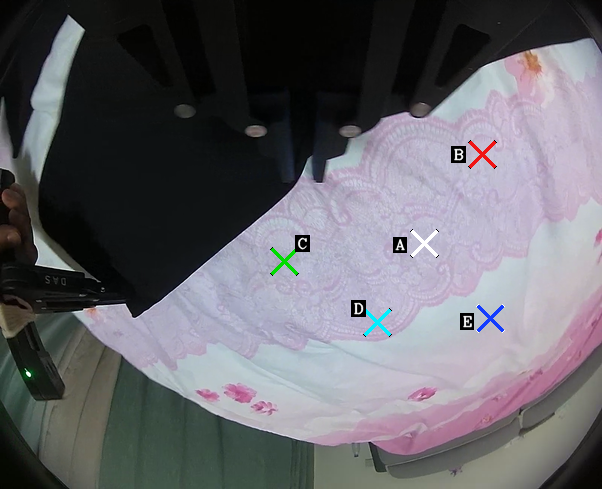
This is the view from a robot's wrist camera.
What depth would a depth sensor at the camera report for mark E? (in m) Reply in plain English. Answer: Depth: 0.166 m.
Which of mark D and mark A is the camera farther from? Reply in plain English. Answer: That's mark D.
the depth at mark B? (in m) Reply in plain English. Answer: Depth: 0.106 m.
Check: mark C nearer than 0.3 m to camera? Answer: Yes.
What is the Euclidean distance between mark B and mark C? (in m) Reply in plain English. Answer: Roughly 0.146 m in a straight line.
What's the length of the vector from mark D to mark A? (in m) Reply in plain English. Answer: Somewhere around 0.070 m.
